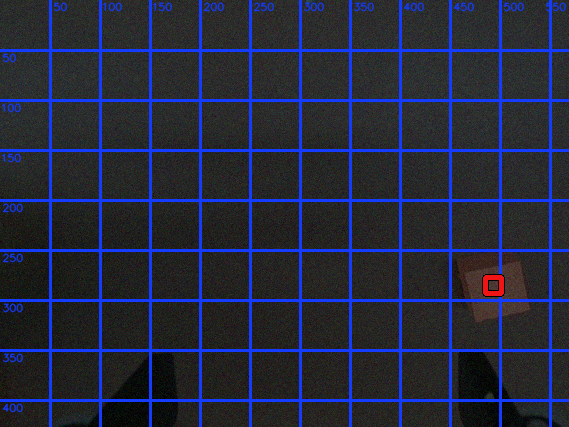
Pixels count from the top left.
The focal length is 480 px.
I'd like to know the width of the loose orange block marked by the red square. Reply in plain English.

The breadth of the loose orange block marked by the red square is about 0.07 meters.

